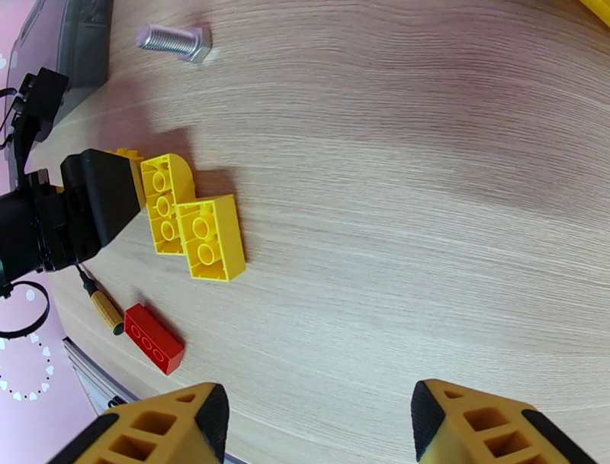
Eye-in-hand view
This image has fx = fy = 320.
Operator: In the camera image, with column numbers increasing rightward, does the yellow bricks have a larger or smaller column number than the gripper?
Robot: smaller
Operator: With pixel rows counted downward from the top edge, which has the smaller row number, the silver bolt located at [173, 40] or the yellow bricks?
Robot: the silver bolt
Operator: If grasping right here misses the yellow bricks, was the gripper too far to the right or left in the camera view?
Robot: right
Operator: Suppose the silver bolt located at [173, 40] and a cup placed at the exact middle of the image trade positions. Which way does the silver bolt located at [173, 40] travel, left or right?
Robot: right
